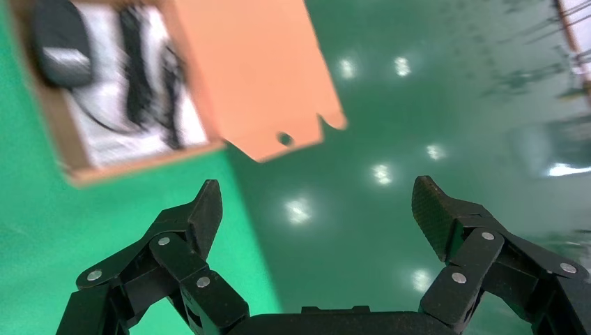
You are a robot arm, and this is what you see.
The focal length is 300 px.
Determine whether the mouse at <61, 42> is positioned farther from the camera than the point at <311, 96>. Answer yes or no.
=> no
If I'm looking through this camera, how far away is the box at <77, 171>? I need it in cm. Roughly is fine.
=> It's about 35 cm away.
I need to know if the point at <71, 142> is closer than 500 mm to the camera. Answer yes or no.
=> yes
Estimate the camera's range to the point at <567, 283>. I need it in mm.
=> The point at <567, 283> sits about 82 mm away.
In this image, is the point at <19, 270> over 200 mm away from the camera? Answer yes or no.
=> yes
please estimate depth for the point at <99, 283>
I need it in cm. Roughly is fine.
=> Around 8 cm.
